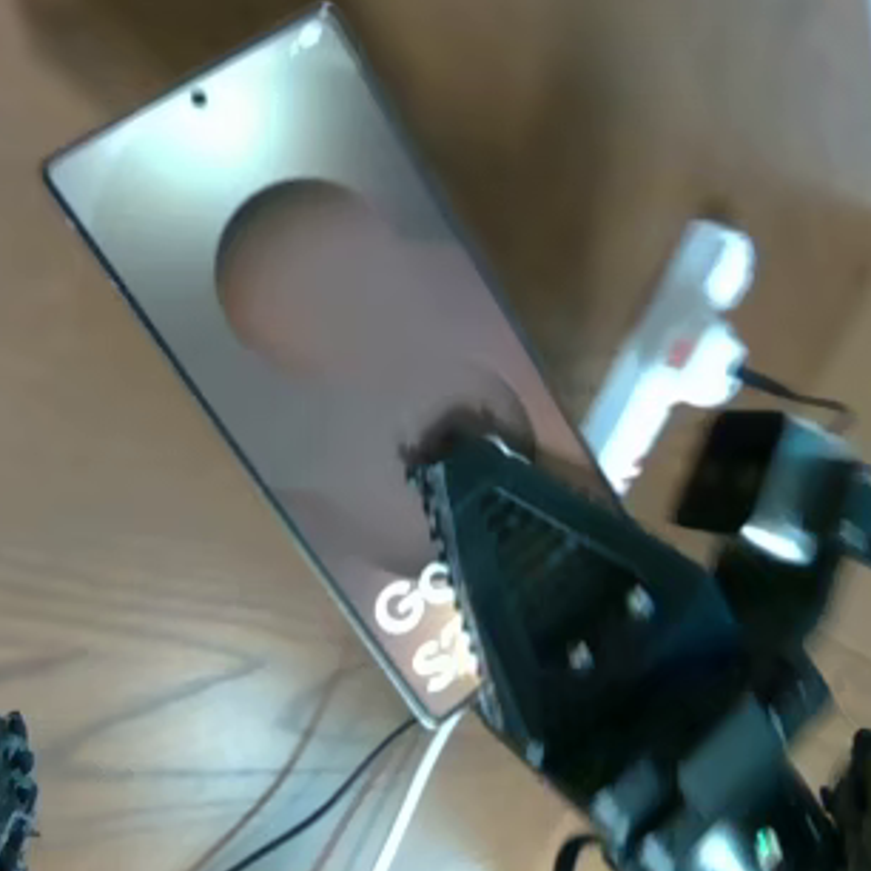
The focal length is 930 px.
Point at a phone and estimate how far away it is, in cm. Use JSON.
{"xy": [254, 206], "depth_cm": 20.5}
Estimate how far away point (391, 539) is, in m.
0.228
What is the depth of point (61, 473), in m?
0.305
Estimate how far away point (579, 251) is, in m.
0.493
